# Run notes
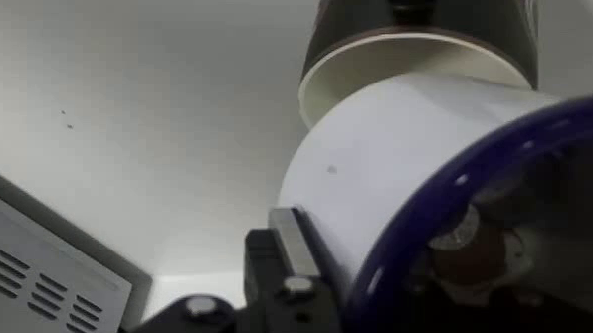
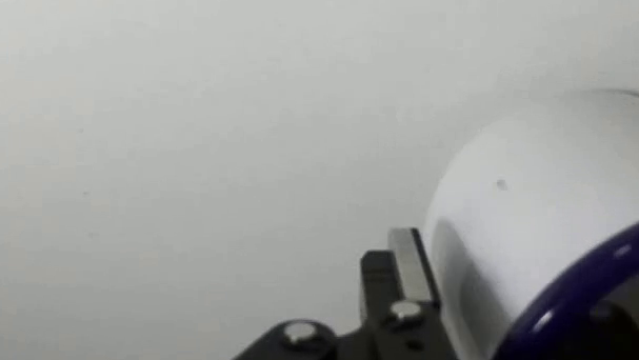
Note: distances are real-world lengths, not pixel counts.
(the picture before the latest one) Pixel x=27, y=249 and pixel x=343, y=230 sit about 49 centimetres from each other.
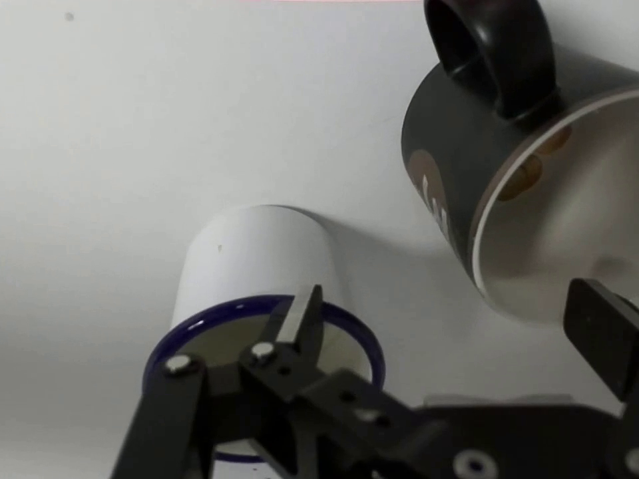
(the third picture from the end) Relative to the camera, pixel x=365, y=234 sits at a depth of 14 centimetres.
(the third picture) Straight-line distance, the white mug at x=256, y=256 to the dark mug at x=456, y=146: 9 centimetres.
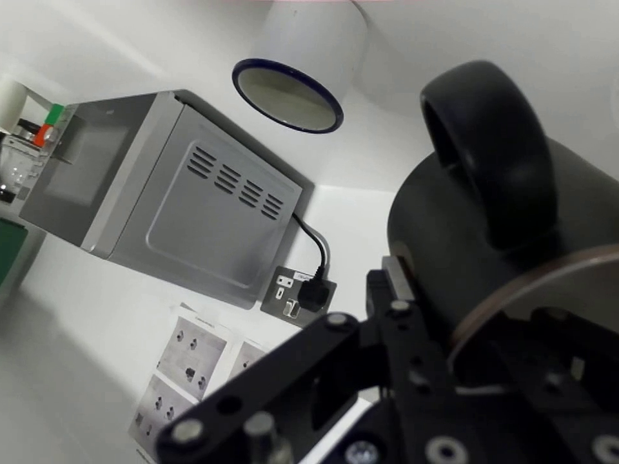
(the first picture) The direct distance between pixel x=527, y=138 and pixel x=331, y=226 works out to 5 centimetres.
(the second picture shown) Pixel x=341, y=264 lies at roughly 20 centimetres from the camera.
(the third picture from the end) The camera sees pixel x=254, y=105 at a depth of 19 centimetres.
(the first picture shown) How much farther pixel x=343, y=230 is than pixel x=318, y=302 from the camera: 3 centimetres.
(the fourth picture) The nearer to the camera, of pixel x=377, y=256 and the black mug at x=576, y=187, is the black mug at x=576, y=187.
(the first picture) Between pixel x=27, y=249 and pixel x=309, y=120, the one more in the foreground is pixel x=309, y=120.
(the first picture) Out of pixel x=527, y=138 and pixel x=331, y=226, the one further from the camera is pixel x=331, y=226.
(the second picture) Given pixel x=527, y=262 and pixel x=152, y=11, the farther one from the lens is pixel x=152, y=11.
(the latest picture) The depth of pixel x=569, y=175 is 14 centimetres.
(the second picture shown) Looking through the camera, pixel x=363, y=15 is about 18 centimetres away.
